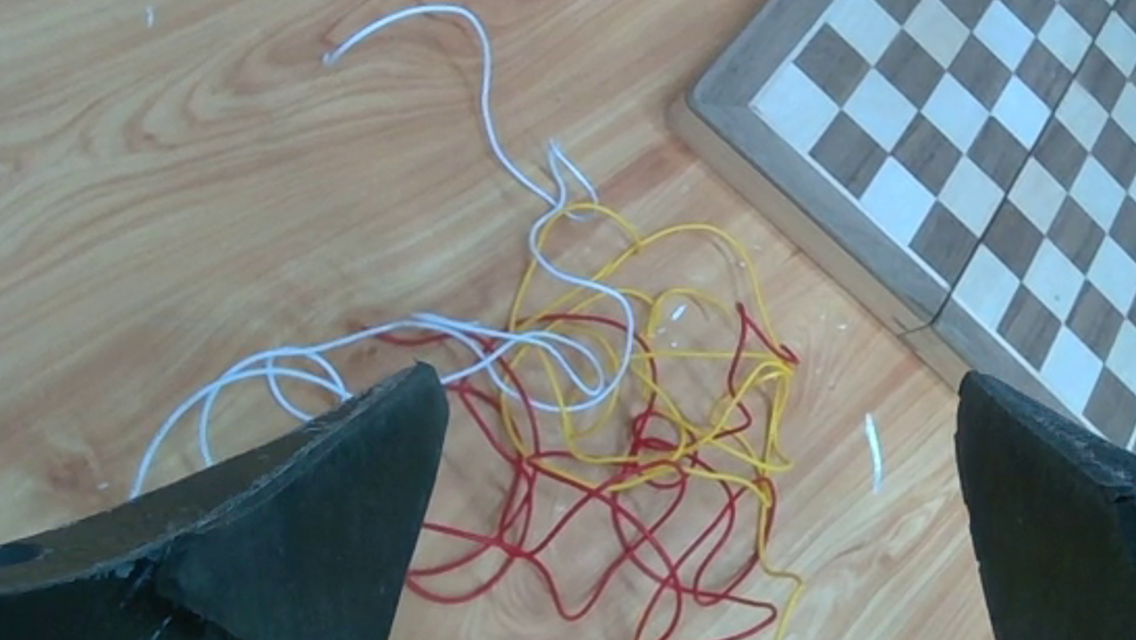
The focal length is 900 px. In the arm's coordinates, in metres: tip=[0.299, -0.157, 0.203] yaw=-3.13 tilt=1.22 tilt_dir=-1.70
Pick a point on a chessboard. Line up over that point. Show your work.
Chessboard: pixel (977, 111)
Where the gripper would land: (495, 482)
Error right in the image ≈ 0.211 m
Error up in the image ≈ 0.182 m
Image right, in the arm's axes = (cos(yaw), sin(yaw)) = (cos(-3.13), sin(-3.13)) = (-1.000, -0.012)
Image up, in the arm's axes = (-sin(yaw), cos(yaw)) = (0.012, -1.000)
Move = error right * image right + error up * image up = 0.211 * (-1.000, -0.012) + 0.182 * (0.012, -1.000) = (-0.209, -0.185) m
Target = tip + move = (0.299, -0.157) + (-0.209, -0.185) = (0.090, -0.342) m
Distance to move = sqrt((-0.209)^2 + (-0.185)^2) = 0.279 m
Lined up to begin with (within 0.02 m)? 0.279 >= 0.02, so no
